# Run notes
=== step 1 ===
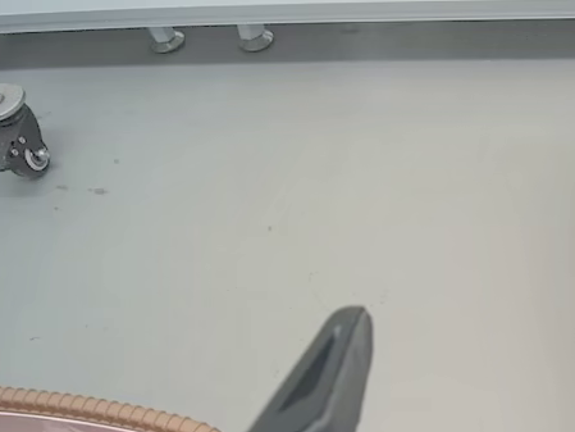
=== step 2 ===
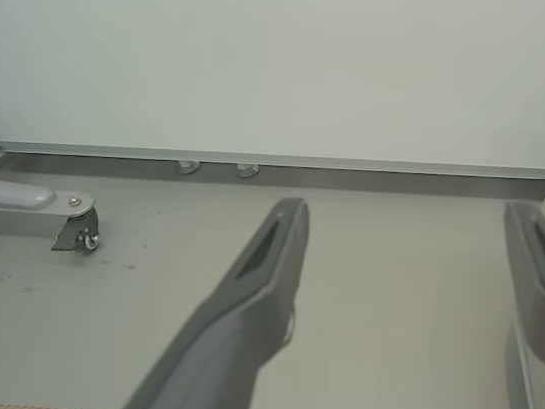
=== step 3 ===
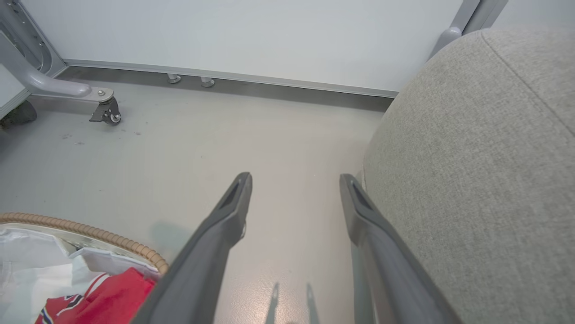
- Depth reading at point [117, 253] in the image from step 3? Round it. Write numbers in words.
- twenty-six centimetres
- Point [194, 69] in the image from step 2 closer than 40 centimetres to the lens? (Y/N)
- N
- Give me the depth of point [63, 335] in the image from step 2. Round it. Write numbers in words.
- sixty-nine centimetres
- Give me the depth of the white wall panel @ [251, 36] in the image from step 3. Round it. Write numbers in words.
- forty-eight centimetres
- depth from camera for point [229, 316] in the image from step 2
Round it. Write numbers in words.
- eight centimetres
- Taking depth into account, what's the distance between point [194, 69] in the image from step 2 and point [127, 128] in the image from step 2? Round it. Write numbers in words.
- seventeen centimetres
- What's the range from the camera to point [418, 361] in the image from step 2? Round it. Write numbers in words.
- fifty-seven centimetres
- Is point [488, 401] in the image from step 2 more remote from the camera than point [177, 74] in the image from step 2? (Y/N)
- N
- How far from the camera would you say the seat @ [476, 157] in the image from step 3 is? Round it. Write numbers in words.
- fifteen centimetres
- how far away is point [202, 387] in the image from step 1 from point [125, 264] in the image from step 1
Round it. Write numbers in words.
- fifteen centimetres
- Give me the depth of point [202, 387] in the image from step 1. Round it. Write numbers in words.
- fifty centimetres
